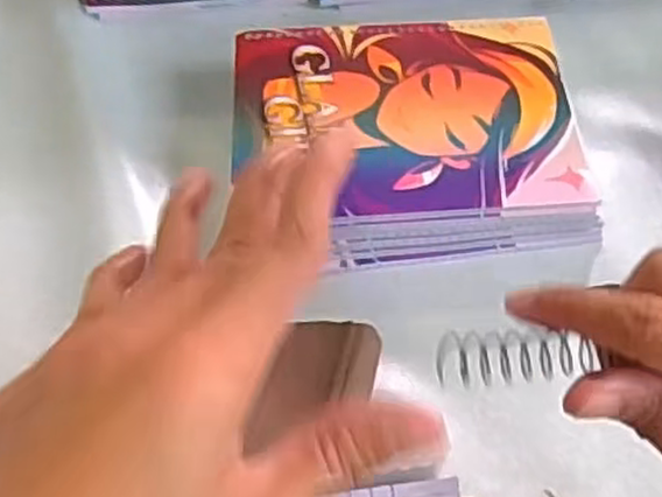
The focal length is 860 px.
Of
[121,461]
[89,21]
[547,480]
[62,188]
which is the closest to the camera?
[121,461]

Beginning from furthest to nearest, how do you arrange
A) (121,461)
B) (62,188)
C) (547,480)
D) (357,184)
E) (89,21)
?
(89,21)
(62,188)
(357,184)
(547,480)
(121,461)

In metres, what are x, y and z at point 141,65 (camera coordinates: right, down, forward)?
(-0.126, -0.123, 0.578)

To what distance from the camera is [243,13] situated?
1.978ft

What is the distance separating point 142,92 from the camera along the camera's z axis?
22.31 inches

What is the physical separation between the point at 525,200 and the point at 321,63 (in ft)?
0.505

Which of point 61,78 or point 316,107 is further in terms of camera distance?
point 61,78

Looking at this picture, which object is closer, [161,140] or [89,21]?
[161,140]

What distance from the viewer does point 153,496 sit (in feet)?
0.589

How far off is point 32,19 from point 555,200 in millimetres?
385

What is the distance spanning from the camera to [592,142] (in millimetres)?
551

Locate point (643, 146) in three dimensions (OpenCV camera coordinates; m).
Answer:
(0.207, -0.067, 0.547)

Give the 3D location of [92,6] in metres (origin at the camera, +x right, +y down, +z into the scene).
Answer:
(-0.168, -0.172, 0.611)

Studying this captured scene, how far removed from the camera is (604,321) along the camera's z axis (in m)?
0.224

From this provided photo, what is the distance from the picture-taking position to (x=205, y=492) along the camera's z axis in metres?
0.188

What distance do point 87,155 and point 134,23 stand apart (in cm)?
11.7

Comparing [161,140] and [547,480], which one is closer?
[547,480]

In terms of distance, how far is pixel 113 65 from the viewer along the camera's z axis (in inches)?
22.80

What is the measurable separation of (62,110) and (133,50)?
0.064 meters

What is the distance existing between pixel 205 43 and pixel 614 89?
0.285 metres

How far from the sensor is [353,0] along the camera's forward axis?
0.607 meters

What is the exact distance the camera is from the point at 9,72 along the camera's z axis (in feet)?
1.900

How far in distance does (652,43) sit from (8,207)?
17.48 inches
